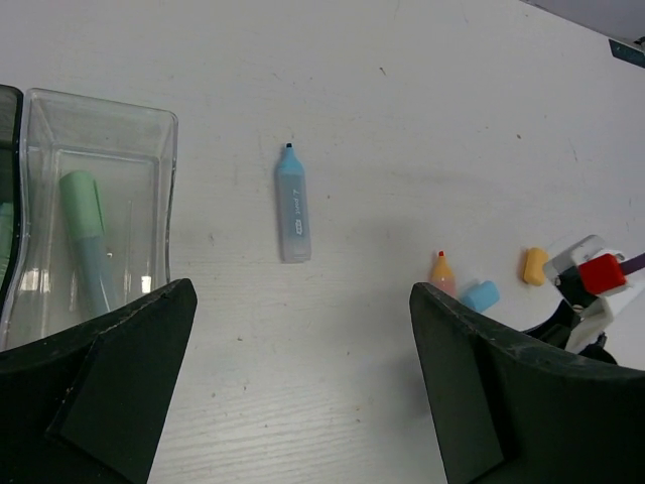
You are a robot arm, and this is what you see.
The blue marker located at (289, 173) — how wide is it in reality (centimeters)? Around 2 cm, I'd say.
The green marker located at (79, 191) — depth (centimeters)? I'd estimate 26 cm.
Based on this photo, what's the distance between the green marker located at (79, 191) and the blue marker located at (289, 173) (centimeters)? Approximately 15 cm.
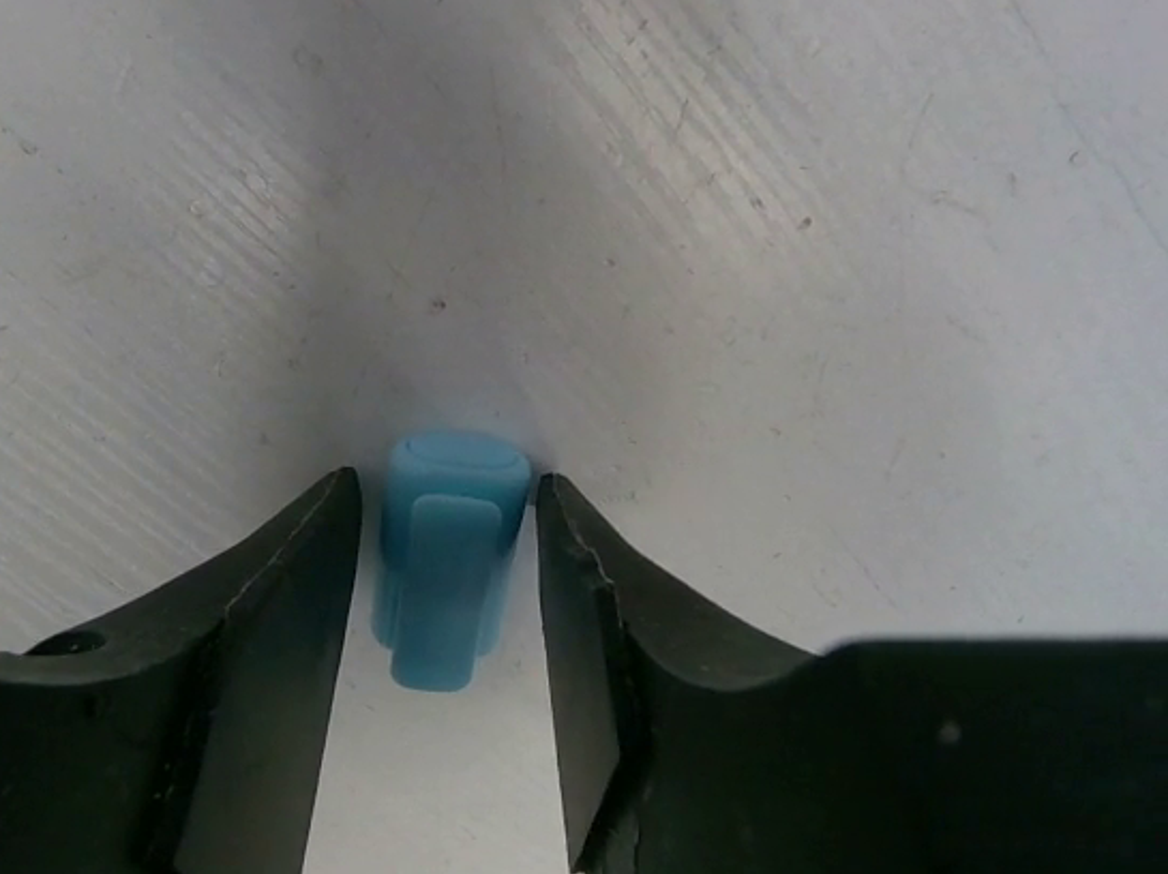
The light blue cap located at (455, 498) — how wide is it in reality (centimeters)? Around 2 cm, I'd say.
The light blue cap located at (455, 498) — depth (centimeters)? I'd estimate 13 cm.
